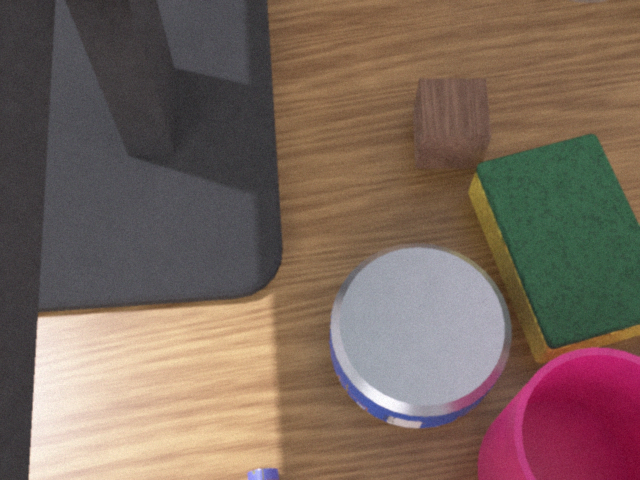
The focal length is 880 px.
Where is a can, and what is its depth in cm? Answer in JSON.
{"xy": [419, 335], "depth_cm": 40.8}
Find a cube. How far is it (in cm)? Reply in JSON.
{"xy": [451, 123], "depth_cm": 45.3}
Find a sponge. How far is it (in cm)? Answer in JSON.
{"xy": [562, 244], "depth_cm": 43.0}
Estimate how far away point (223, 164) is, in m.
0.472
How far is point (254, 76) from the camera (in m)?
0.494
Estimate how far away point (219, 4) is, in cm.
51.4
